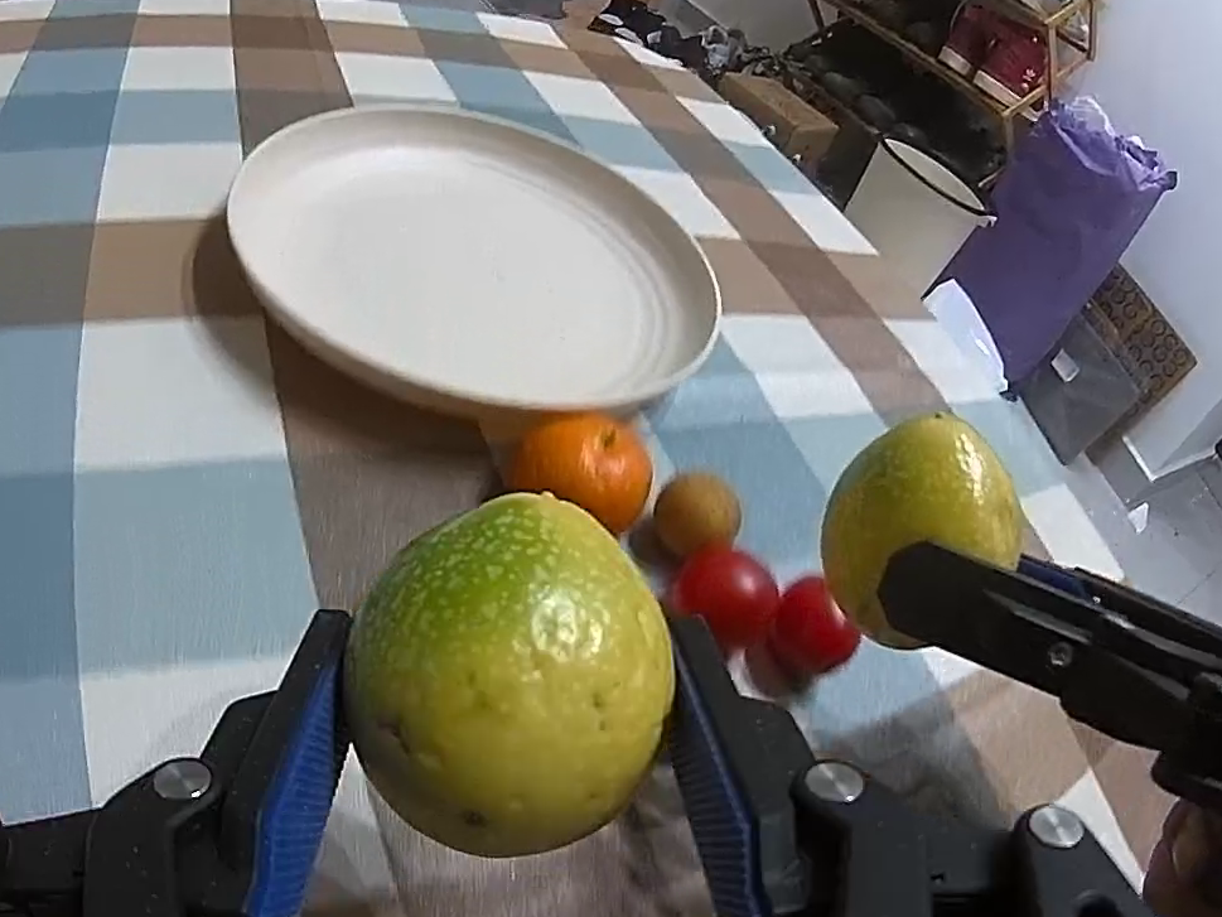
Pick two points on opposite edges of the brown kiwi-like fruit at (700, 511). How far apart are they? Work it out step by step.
Real size ≈ 2.9 cm
Endpoints: (652, 528), (738, 498)
Size in the image = √((738 - 652)² + (528 - 498)²) = 91 px
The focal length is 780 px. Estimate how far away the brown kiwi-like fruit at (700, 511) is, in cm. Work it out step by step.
Depth = focal length · real size / size in the image = 780 · 2.9 / 91 = 24.9 cm
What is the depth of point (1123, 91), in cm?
113.6
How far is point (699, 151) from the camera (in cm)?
49.0
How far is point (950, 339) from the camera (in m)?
0.422
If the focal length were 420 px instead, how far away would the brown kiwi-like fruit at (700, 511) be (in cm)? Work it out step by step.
Depth = focal length · real size / size in the image = 420 · 2.9 / 91 = 13.4 cm
